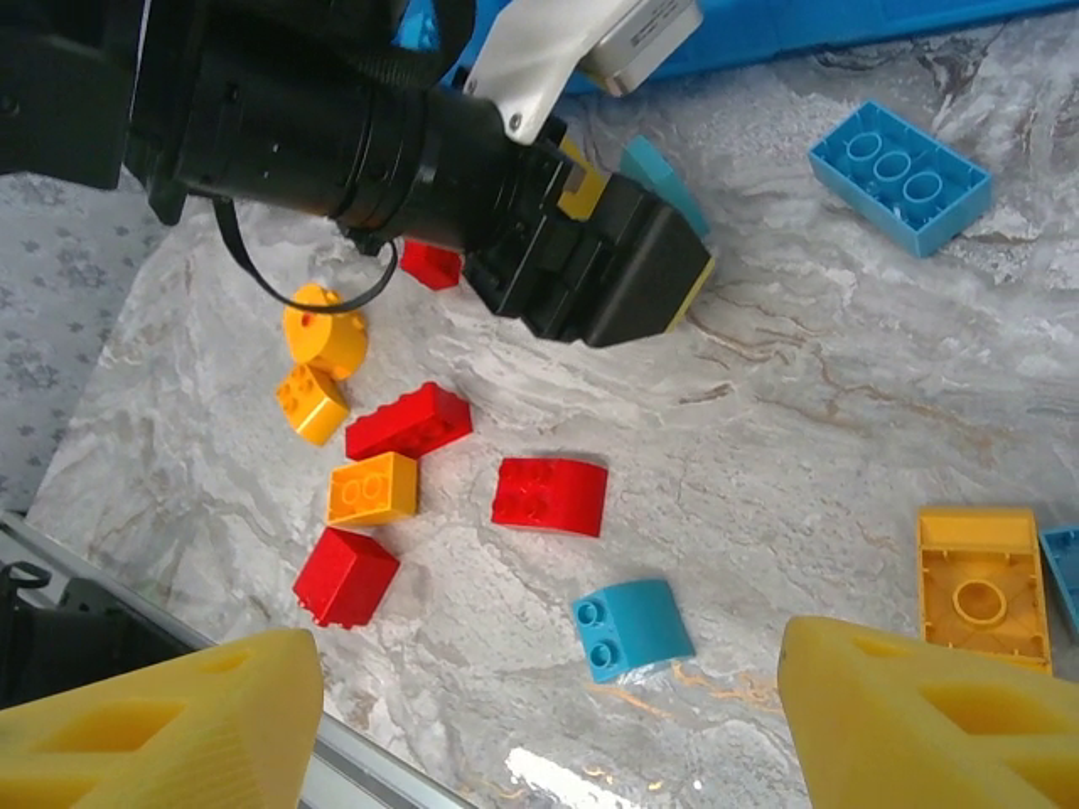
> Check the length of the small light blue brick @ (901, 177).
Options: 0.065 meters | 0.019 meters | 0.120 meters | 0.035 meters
0.065 meters
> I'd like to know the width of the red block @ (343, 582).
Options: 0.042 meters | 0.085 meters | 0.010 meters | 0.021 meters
0.042 meters
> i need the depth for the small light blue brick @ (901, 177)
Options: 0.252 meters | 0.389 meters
0.252 meters
